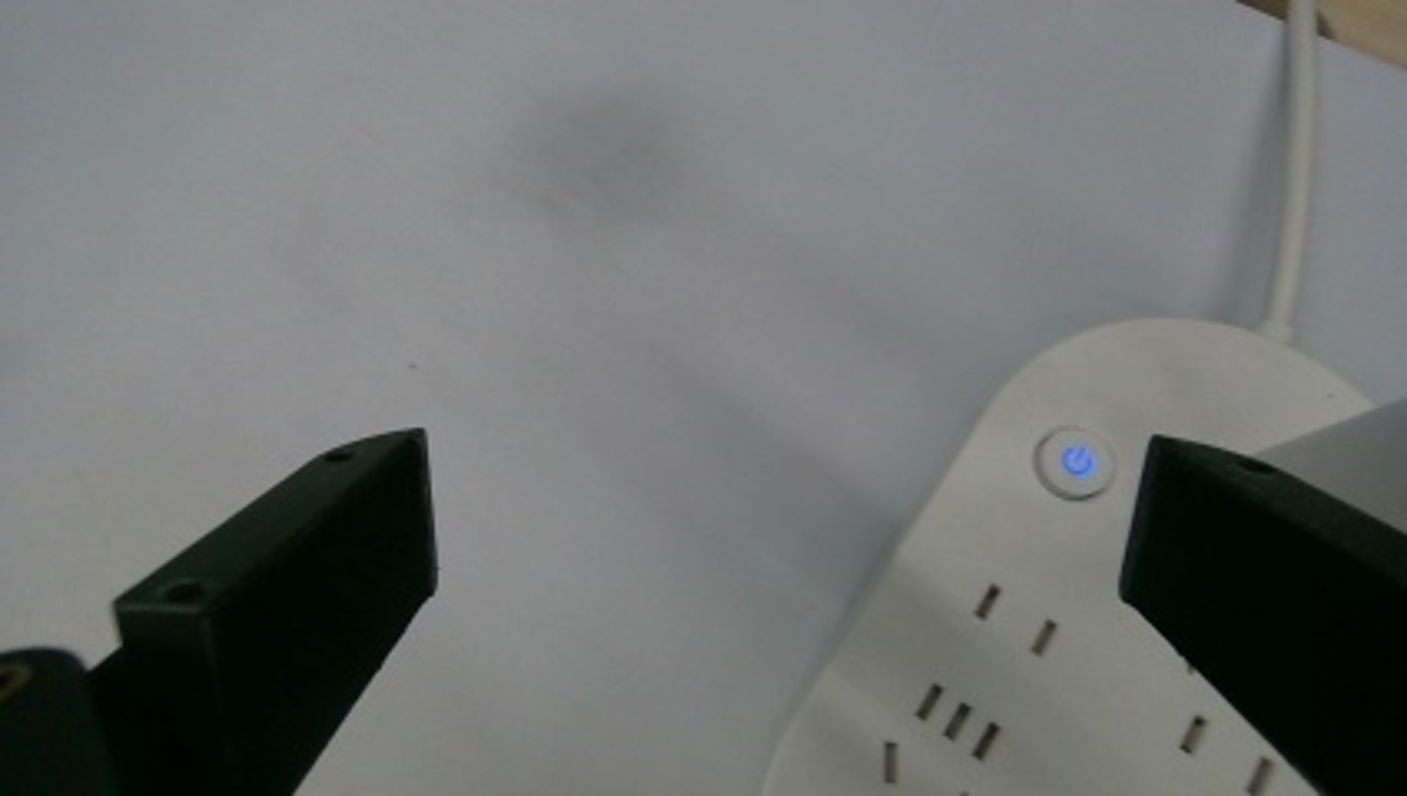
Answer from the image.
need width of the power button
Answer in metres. Best guess: 0.016 m.
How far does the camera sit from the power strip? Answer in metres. Around 0.145 m.
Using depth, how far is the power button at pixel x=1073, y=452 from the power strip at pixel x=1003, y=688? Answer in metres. Around 0.053 m, point to point.
